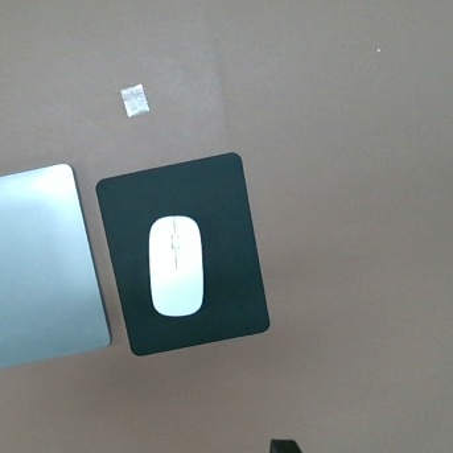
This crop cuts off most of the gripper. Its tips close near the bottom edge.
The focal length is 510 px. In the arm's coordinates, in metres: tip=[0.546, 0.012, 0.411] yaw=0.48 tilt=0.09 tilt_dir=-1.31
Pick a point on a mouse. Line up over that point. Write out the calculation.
Mouse: at (176, 255)
Where the gripper would land: (150, 247)
Offset right in the picture: about 0.028 m
Offset up in the picture: about -0.009 m
Picture right, in the arm's axes = (cos(yaw), sin(yaw)) = (cos(0.48), sin(0.48)) = (0.887, 0.462)
Picture up, in the arm's axes = (-sin(yaw), cos(yaw)) = (-0.462, 0.887)
Move = offset right * picture right + offset up * picture up = 0.028 * (0.887, 0.462) + (-0.009) * (-0.462, 0.887) = (0.029, 0.005) m
New position = tip + move = (0.546, 0.012) + (0.029, 0.005) = (0.575, 0.017) m
Distance to move = sqrt(0.029^2 + 0.005^2) = 0.029 m
Lined up before the move (within 0.02 m)? 0.029 >= 0.02, so no
